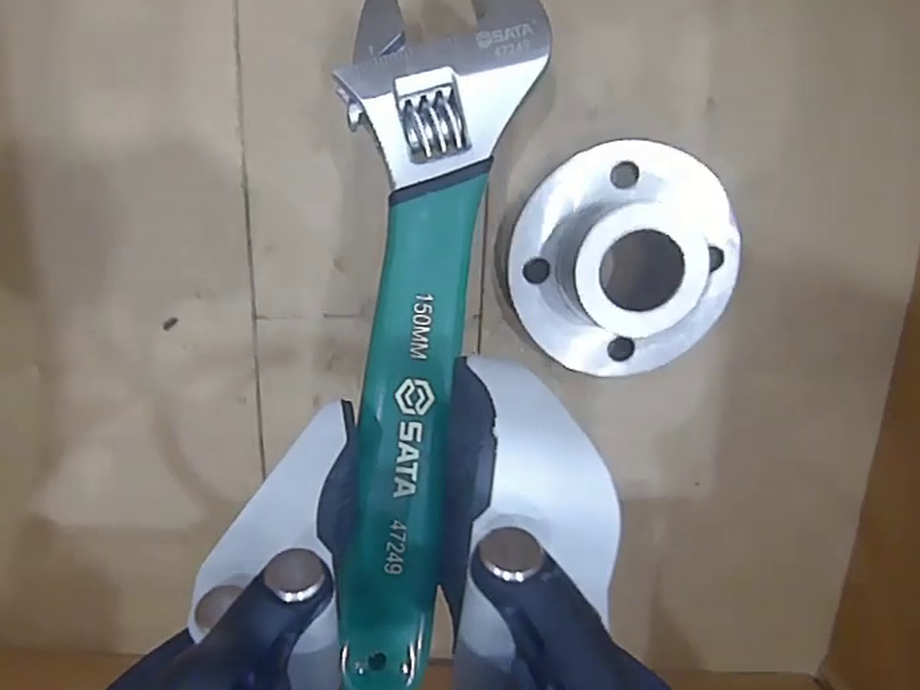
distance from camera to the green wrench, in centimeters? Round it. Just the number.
12
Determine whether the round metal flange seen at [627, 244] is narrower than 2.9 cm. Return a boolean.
False
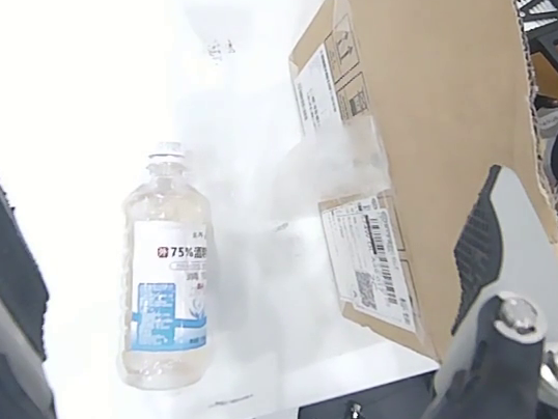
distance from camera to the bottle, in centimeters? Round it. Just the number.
37
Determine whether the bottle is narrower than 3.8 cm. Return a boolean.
False
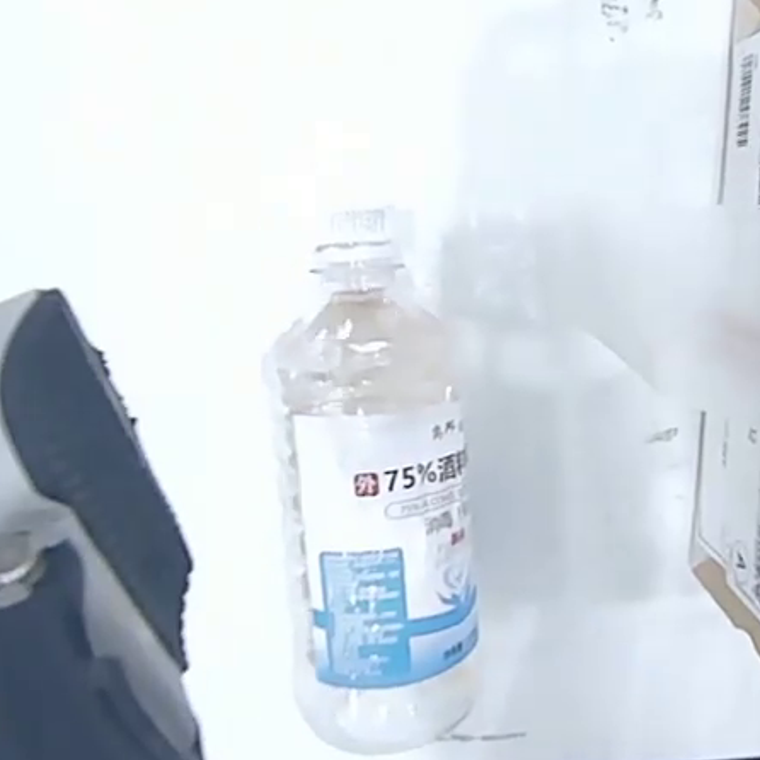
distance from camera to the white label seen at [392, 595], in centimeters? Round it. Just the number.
26
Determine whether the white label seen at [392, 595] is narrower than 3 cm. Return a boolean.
False
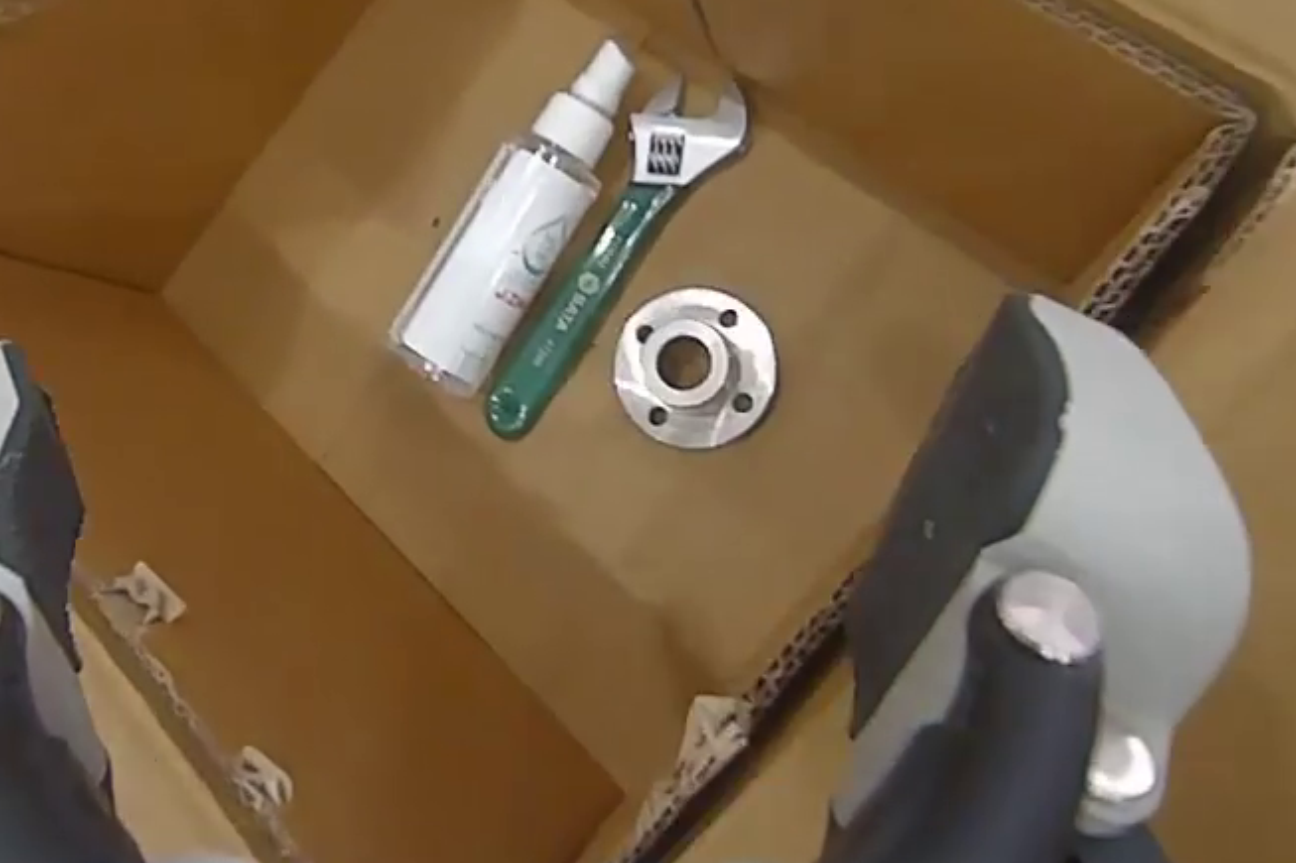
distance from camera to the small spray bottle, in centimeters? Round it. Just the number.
34
